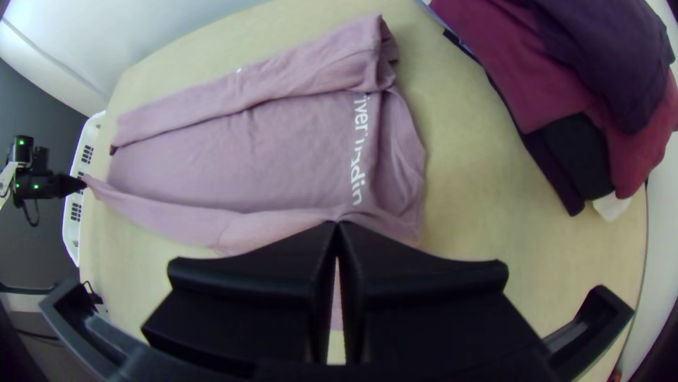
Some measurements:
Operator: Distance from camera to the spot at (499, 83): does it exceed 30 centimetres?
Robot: No.
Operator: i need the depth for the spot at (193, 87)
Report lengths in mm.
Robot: ~312 millimetres.
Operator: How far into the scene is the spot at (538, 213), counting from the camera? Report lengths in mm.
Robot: ~157 millimetres.
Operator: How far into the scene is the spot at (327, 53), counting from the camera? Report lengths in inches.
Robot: ~9.0 inches.
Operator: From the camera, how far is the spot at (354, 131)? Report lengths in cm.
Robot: ~22.3 centimetres.
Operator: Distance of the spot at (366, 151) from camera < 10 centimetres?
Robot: No.
